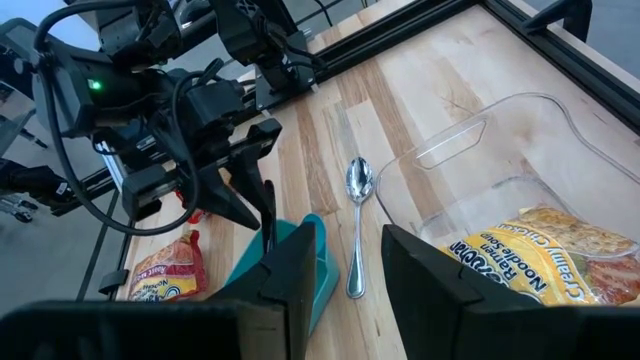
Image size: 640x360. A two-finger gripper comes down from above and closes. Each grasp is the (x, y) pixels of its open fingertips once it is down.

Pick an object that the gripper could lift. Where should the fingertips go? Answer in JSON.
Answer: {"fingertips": [[341, 185], [381, 179]]}

